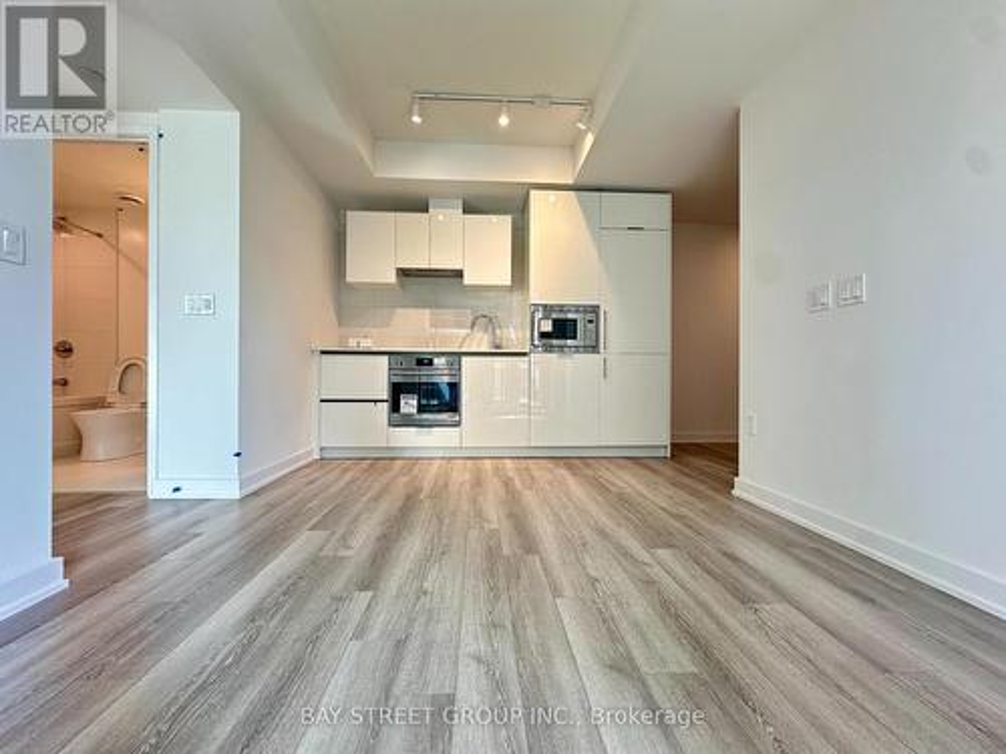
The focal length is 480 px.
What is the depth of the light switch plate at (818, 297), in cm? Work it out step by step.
Edges: (819, 283), (819, 311)
Actual size ≈ 12.6 cm
Apparent size = 311 − 283 = 28 px
Distance from the camera = focal length × actual size / apparent size = 480 × 12.6 / 28 = 216.0 cm
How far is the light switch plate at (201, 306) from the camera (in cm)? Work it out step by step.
Edges: (183, 305), (216, 305)
Actual size ≈ 18.0 cm
Apparent size = 216 − 183 = 33 px
Distance from the camera = focal length × actual size / apparent size = 480 × 18.0 / 33 = 261.8 cm
